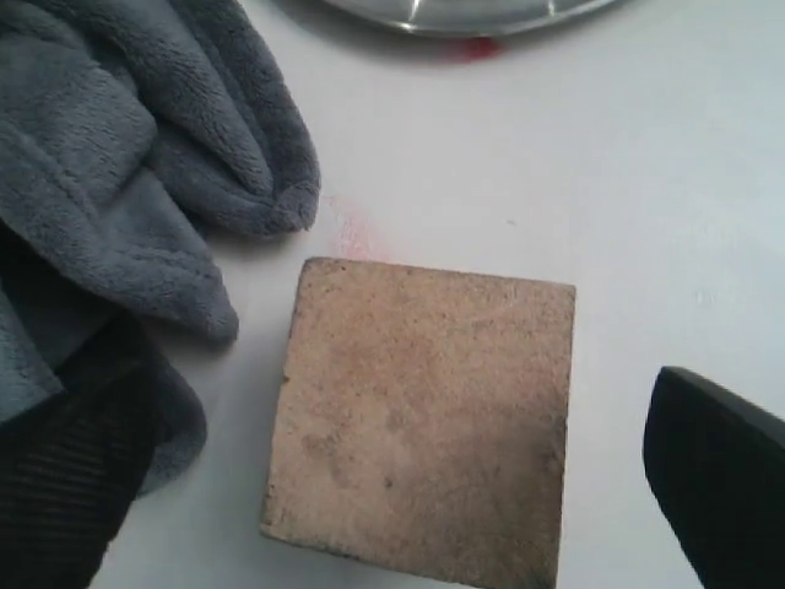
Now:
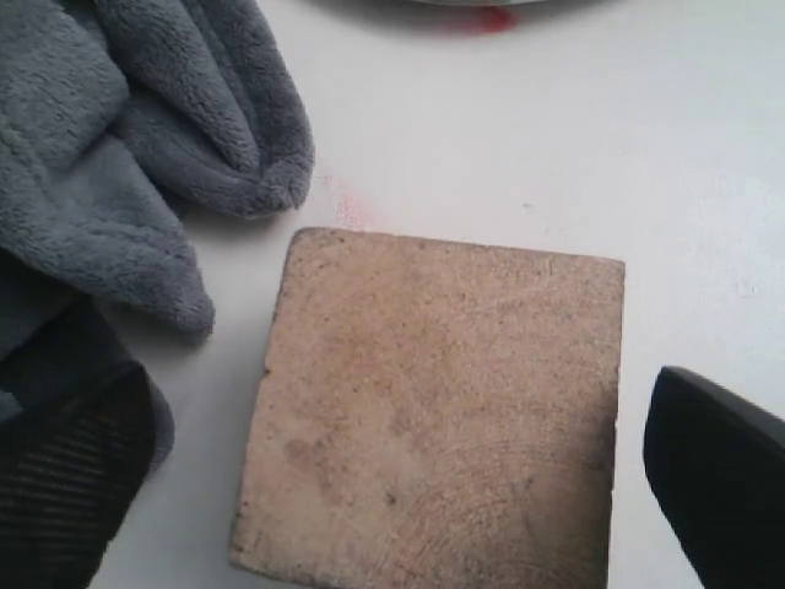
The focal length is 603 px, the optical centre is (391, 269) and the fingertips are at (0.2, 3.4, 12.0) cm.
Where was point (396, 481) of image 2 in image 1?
[392, 468]
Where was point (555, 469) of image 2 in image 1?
[517, 458]
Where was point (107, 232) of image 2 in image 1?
[146, 257]
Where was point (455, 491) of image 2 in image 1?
[439, 476]
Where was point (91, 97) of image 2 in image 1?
[127, 140]
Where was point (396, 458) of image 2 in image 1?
[392, 449]
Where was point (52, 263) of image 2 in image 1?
[104, 286]
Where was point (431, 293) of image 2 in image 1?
[418, 313]
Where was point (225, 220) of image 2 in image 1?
[244, 239]
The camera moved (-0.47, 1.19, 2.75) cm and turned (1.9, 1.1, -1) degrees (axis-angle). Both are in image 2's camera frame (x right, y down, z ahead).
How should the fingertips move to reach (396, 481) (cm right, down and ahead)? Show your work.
Same point in image 1: (392, 468)
Lens distortion: small
Corrected for the turn = (392, 468) rotated by (-1.9, -1.1, 1) degrees = (377, 490)
Disparity in x = 377 - 396 = -19 px
Pixels from centre = 377 - 391 = -14 px
Depth = (focal length × move right - pixels from centre × move ahead) / disparity = (603 × (-0.47) - (-14) × 2.75) / (-19) = (-283.41 - (-38.5)) / (-19) = -244.91 / (-19) = 12.9 cm
Right of the camera = (x - centre x) × depth / focal length = (396 - 391) × 12.9 / 603 = 0.1 cm
Down from the camera = (y - centre y) × depth / focal length = (481 - 269) × 12.9 / 603 = 4.5 cm
Offset = (right, down, depth) - fingertips = (0.1, 4.5, 12.9) - (0.2, 3.4, 12.0) = (-0.1, 1.1, 0.9) cm
Between the fingers? maybe
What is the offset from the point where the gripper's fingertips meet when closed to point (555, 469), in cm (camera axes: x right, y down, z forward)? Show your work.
Same point in image 1: (517, 458)
Lens distortion: small
Corrected for the turn = (517, 458) rotated by (-1.9, -1.1, 1) degrees = (503, 482)
Disparity in x = 503 - 555 = -52 px
Pixels from centre = 503 - 391 = 112 px
Depth = (focal length × move right - pixels from centre × move ahead) / disparity = (603 × (-0.47) - 112 × 2.75) / (-52) = (-283.41 - 308) / (-52) = -591.41 / (-52) = 11.4 cm
Right of the camera = (x - centre x) × depth / focal length = (555 - 391) × 11.4 / 603 = 3.1 cm
Down from the camera = (y - centre y) × depth / focal length = (469 - 269) × 11.4 / 603 = 3.8 cm
Offset = (right, down, depth) - fingertips = (3.1, 3.8, 11.4) - (0.2, 3.4, 12.0) = (2.9, 0.4, -0.6) cm
Between the fingers? maybe
